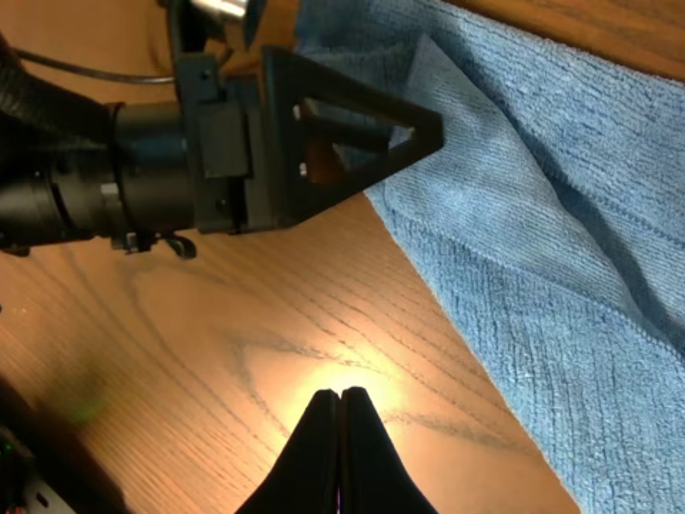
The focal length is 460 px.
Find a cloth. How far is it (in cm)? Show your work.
Location: (592, 222)
Opposite edges: (547, 40), (547, 459)
Size in the image = 459 - 40 = 419 px
True size ≈ 19.5 cm
Depth = focal length × true size / size in the image = 460 × 19.5 / 419 = 21.4 cm
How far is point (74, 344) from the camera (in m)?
0.375
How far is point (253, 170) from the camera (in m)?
0.163
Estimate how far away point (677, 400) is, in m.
0.197
